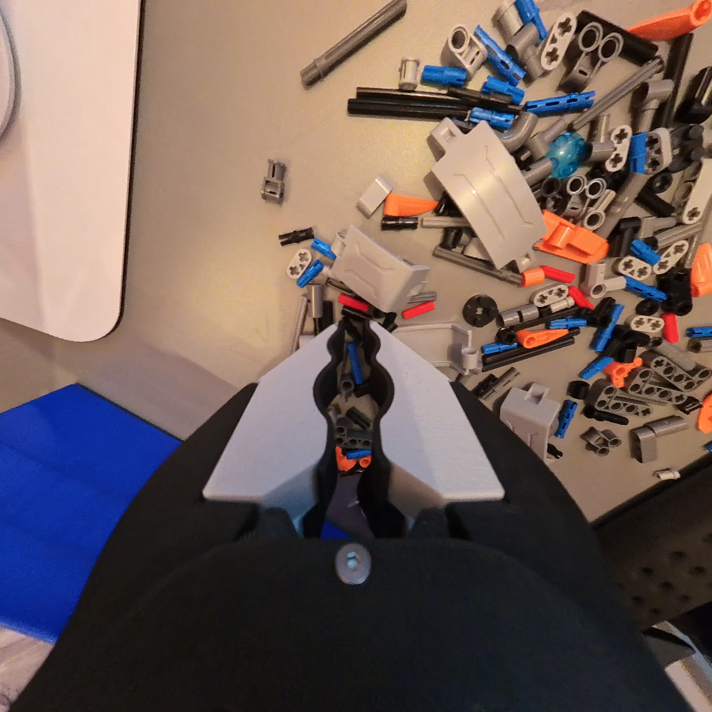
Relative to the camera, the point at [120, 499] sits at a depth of 14.4 centimeters.
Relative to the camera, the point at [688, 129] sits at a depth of 11.5 centimeters.
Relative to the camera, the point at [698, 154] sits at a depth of 11.6 centimeters.
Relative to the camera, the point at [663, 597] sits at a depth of 20.3 centimeters.
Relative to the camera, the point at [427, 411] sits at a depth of 8.4 centimeters.
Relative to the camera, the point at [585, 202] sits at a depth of 12.4 centimeters.
